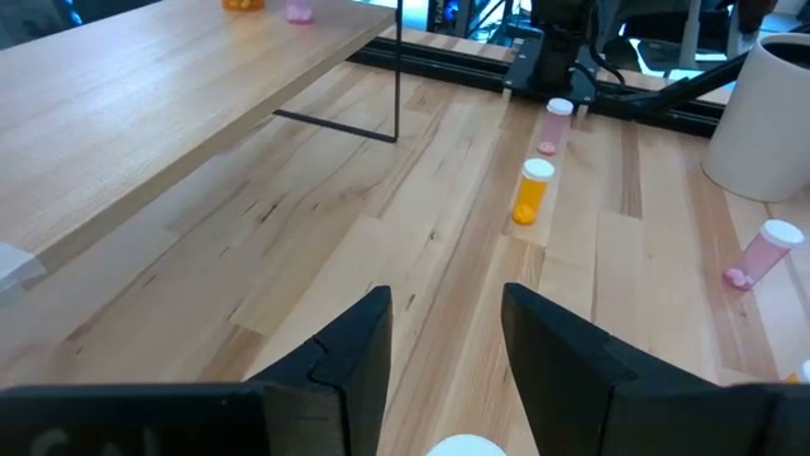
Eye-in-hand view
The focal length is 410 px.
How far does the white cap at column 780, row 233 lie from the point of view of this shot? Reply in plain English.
322 millimeters or so.
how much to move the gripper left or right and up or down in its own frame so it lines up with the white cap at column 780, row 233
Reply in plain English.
Shift 284 millimeters right and 56 millimeters down.
